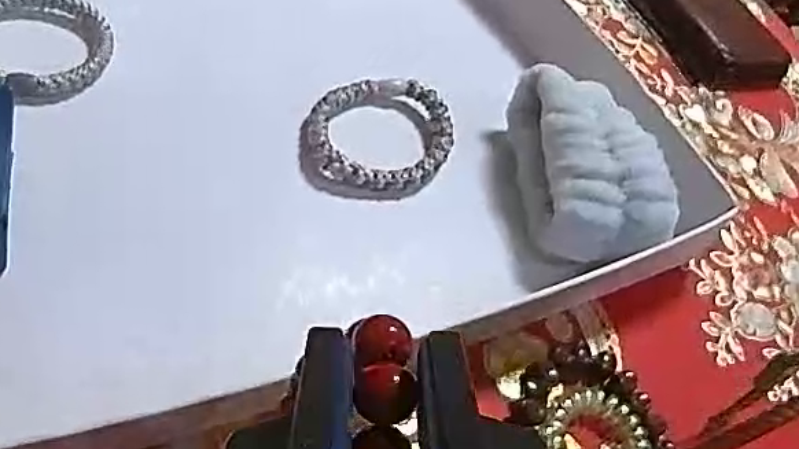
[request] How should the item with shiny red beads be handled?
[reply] Hold it gently but firmly so the smooth round beads don't slip out or strain the string.
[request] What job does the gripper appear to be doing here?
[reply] It seems to be moving bracelets and hair ties to or from a white surface.
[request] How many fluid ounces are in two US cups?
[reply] There are 16 US fluid ounces in two US cups.
[request] I'm about to grab the pale blue fuzzy scrunchie near (589, 168). How wide is it? [mm]
[reply] 56
[request] Quick one: depth of the pale blue fuzzy scrunchie near (589, 168)? [mm]
[reply] 299
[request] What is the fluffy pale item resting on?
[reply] The white tray or box surface
[request] Can you tell how far the white tray near (143, 305) is from the camera? [mm]
[reply] 239
